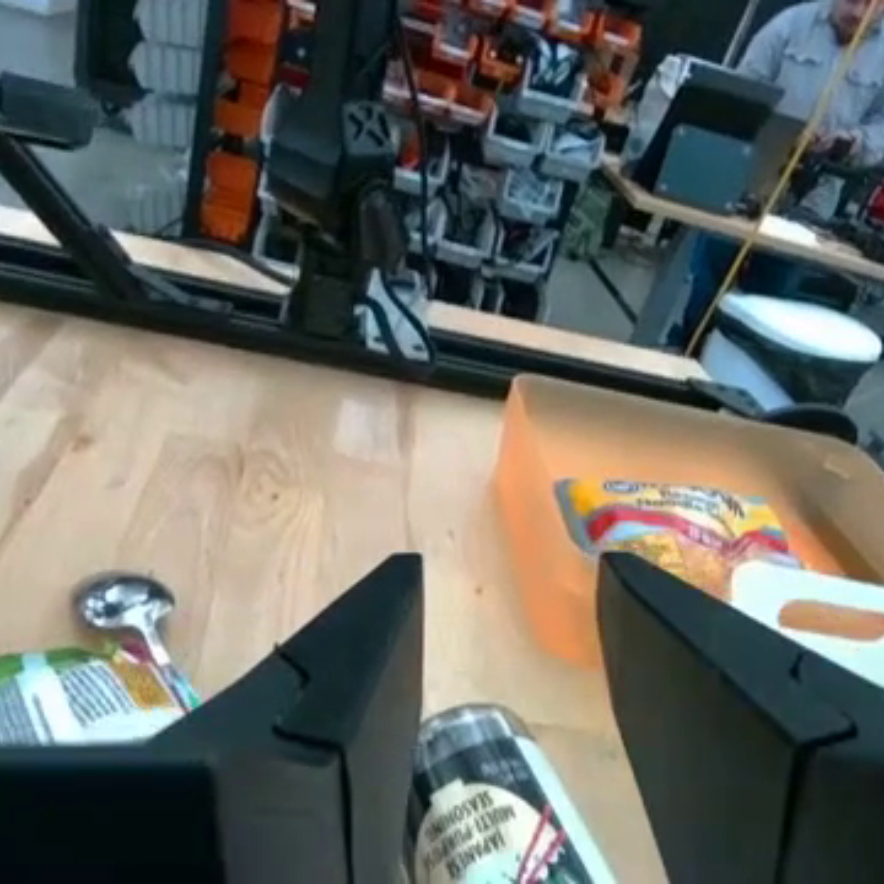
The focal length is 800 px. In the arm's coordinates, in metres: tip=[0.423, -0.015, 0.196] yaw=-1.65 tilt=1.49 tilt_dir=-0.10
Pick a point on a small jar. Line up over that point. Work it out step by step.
Small jar: at (477, 787)
Where the gripper would land: below the image
Offset right in the image ≈ 0.035 m
Offset up in the image ≈ 0.083 m
Image right, in the arm's axes = (cos(yaw), sin(yaw)) = (cos(-1.65), sin(-1.65)) = (-0.079, -0.997)
Image up, in the arm's axes = (-sin(yaw), cos(yaw)) = (0.997, -0.079)
Move = offset right × image right + offset up × image up = 0.035 × (-0.079, -0.997) + 0.083 × (0.997, -0.079) = (0.080, -0.041) m
Goal = tip + move = (0.423, -0.015) + (0.080, -0.041) = (0.503, -0.056) m
Distance to move = √(0.080² + (-0.041)²) = 0.090 m
Lined up before the move (within 0.02 m)? 0.090 ≥ 0.02, so no
